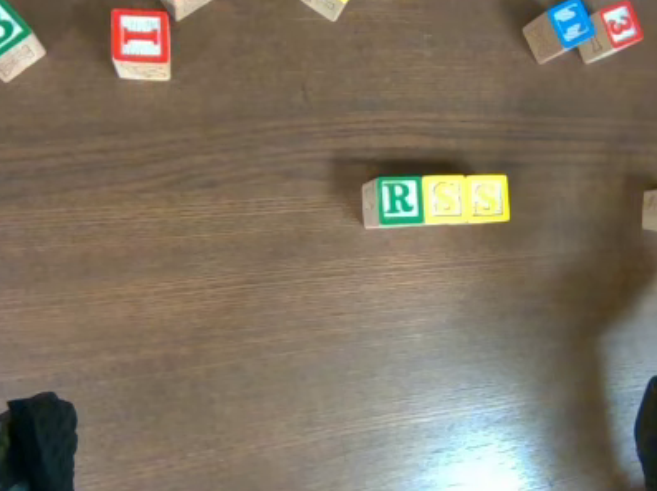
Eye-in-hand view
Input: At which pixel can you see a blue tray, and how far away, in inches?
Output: I can't see the blue tray here.
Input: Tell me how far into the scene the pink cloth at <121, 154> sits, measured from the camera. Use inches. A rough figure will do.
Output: The camera can't see the pink cloth from here.
